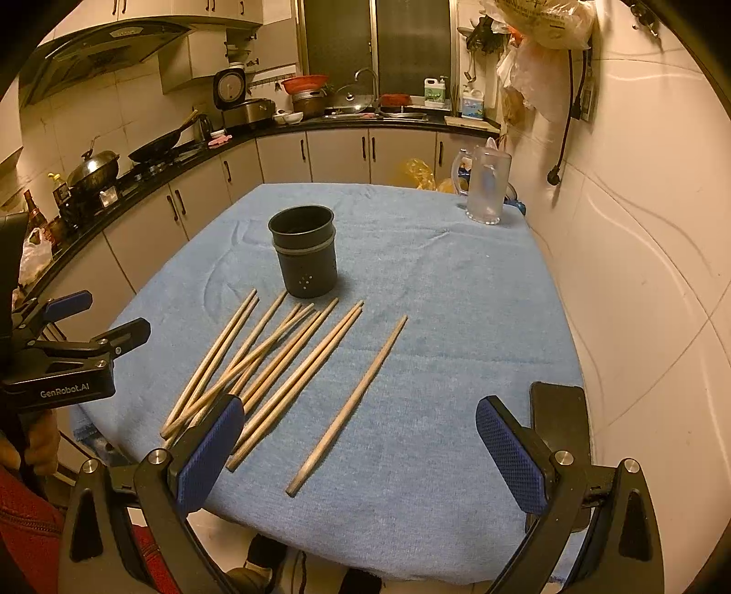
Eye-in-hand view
1. To end up at the blue cloth at (x=410, y=498), should the dark round cup be nudged left or right?
right
2. Which way in the image, up or down, should the robot move the dark round cup to put it at the blue cloth at (x=410, y=498)?
down
3. From this view, does the dark round cup appear wider than 100mm? Return a boolean.
false
